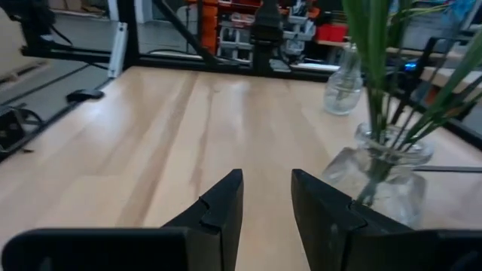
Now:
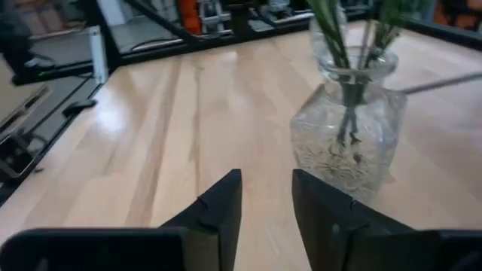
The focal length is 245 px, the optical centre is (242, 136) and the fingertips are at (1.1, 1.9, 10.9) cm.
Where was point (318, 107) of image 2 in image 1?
[343, 170]
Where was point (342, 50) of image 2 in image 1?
[383, 125]
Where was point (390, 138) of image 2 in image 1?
[410, 220]
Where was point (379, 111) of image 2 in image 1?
[404, 193]
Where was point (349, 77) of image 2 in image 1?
[381, 152]
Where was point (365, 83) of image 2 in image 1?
[396, 164]
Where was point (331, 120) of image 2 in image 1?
[354, 187]
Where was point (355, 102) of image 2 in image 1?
[380, 177]
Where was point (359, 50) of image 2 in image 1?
[398, 131]
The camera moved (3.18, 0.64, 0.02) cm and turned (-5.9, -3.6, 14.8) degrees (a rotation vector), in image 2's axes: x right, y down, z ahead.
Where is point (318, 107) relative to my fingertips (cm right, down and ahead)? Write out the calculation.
In image 1: (343, 170)
Lens distortion: small
With the camera's turn undone = (343, 170) rotated by (5.9, 3.6, -14.8) degrees = (363, 116)
Disparity in x = 363 - 318 = 45 px
Pixels from centre = 363 - 242 = 121 px
Depth = (focal length * move right - pixels from centre * move ahead) / disparity = (245 * 3.18 - 121 * 0.02) / 45 = (779.1 - 2.42) / 45 = 776.68 / 45 = 17.3 cm
Right of the camera = (x - centre x) * depth / focal length = (318 - 242) * 17.3 / 245 = 5.4 cm
Down from the camera = (y - centre y) * depth / focal length = (107 - 136) * 17.3 / 245 = -2.0 cm
Offset = (right, down, depth) - fingertips = (5.4, -2.0, 17.3) - (1.1, 1.9, 10.9) = (4.3, -3.9, 6.4) cm
Is that point where the fingertips would close? no
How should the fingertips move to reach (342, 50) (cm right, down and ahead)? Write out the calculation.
In image 1: (383, 125)
Lens distortion: small
With the camera's turn undone = (383, 125) rotated by (5.9, 3.6, -14.8) degrees = (396, 59)
Disparity in x = 396 - 342 = 54 px
Pixels from centre = 396 - 242 = 154 px
Depth = (focal length * move right - pixels from centre * move ahead) / disparity = (245 * 3.18 - 154 * 0.02) / 54 = (779.1 - 3.08) / 54 = 776.02 / 54 = 14.4 cm
Right of the camera = (x - centre x) * depth / focal length = (342 - 242) * 14.4 / 245 = 5.9 cm
Down from the camera = (y - centre y) * depth / focal length = (50 - 136) * 14.4 / 245 = -5.1 cm
Offset = (right, down, depth) - fingertips = (5.9, -5.1, 14.4) - (1.1, 1.9, 10.9) = (4.8, -7.0, 3.5) cm
Is that point where the fingertips would close? no
